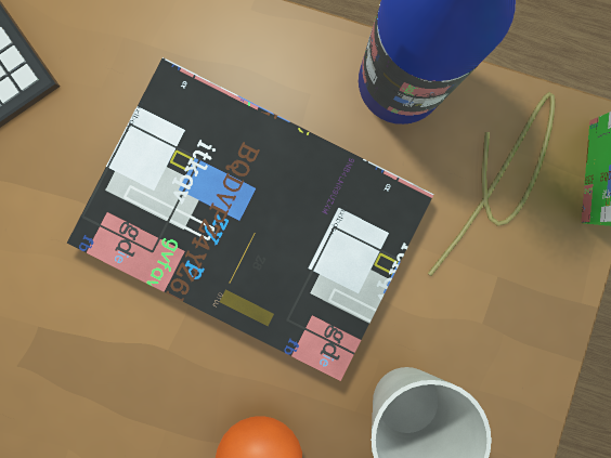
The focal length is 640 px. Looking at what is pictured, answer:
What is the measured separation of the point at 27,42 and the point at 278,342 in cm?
33.0

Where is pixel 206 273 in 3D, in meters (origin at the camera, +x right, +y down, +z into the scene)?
(-0.081, 0.036, 0.522)

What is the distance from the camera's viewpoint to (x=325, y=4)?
1249mm

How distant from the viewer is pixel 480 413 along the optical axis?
44.1 cm

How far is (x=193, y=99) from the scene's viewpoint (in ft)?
1.720

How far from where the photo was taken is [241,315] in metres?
0.521

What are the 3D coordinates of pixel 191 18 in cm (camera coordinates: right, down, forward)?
(-9.9, -18.2, 55.4)

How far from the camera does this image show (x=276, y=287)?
1.711 feet

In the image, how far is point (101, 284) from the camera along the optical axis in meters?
0.550

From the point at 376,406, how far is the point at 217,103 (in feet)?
0.888

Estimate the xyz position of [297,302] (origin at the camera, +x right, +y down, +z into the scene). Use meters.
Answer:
(-0.007, 0.060, 0.521)

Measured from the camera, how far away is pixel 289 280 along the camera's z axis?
52.2 cm

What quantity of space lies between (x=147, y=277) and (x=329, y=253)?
0.149 metres

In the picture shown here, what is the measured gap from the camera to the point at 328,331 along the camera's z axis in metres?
0.521

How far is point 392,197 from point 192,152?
0.168 metres

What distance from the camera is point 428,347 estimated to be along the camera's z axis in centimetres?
54.9
